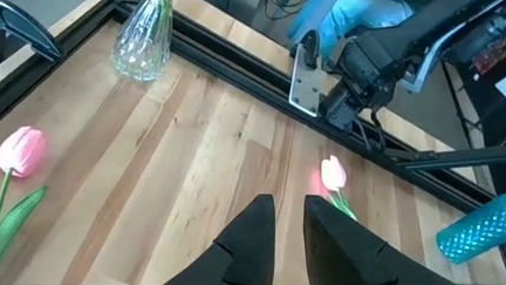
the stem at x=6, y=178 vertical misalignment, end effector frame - down: 3.0 in
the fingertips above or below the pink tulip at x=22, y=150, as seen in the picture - below
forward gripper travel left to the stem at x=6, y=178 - 7.6 in
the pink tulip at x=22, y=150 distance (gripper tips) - 12.0 in
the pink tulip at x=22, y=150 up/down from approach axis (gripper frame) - down: 2.3 in
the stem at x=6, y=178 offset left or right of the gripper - left: 8.8 in
